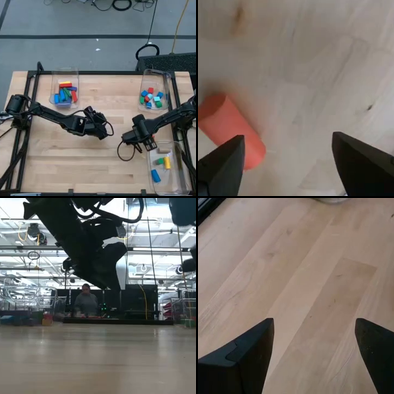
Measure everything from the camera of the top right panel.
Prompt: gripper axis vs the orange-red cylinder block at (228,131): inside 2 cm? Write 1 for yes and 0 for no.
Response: 0

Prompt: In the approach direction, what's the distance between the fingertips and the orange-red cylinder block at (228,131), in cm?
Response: ~3.4 cm.

